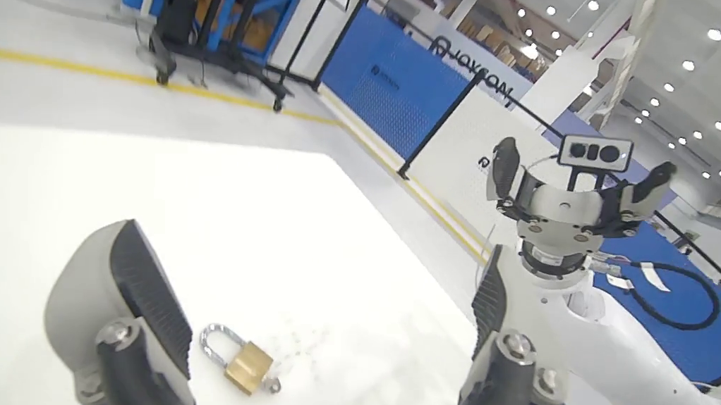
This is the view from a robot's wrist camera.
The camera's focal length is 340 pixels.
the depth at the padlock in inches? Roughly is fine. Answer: Maybe 13in.
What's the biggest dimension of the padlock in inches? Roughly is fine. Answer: Around 4in long.
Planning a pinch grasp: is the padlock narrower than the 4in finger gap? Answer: Yes
